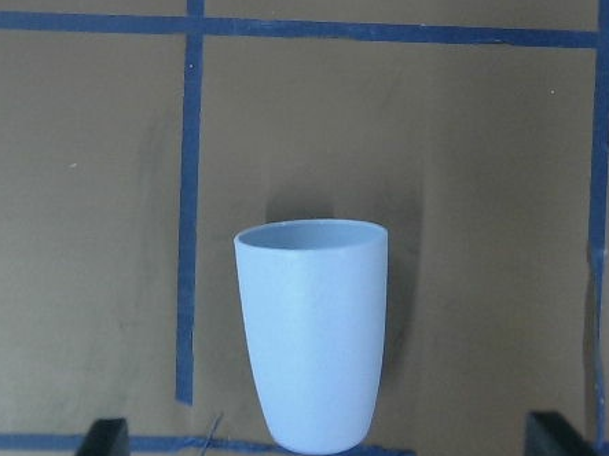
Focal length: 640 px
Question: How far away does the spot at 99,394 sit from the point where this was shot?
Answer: roughly 36.5 centimetres

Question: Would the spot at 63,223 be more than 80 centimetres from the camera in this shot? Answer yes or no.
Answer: no

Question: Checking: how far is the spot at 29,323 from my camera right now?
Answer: roughly 35.9 centimetres

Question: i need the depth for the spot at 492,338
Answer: roughly 37.9 centimetres

